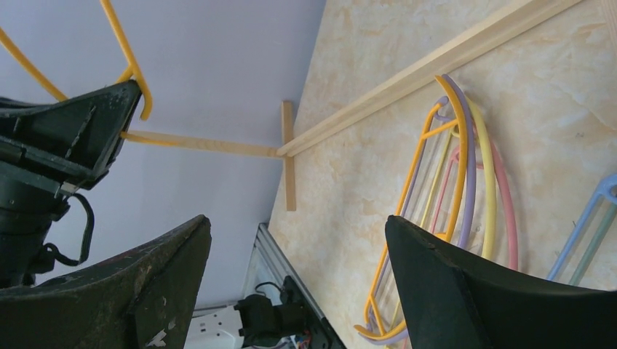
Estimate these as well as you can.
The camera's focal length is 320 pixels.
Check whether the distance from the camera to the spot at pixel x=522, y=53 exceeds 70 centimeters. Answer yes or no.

No

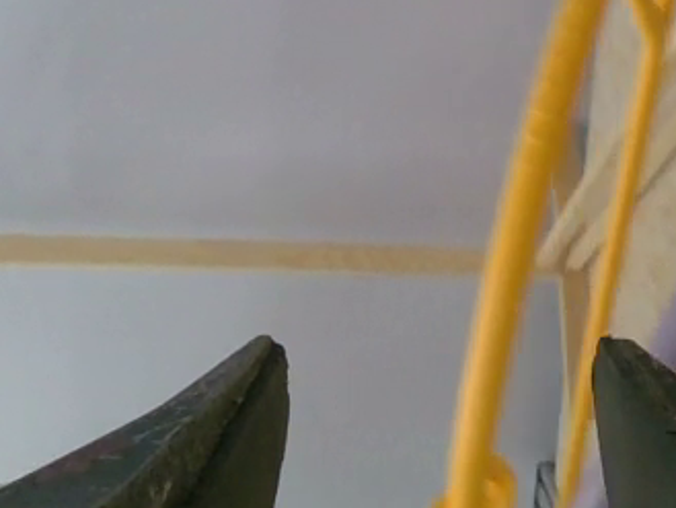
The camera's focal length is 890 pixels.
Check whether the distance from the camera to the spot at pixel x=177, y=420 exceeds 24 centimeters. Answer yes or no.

No

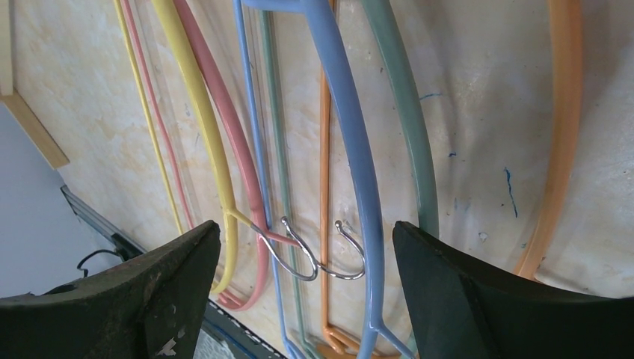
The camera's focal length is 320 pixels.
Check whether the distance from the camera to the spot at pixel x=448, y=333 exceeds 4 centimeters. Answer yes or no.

Yes

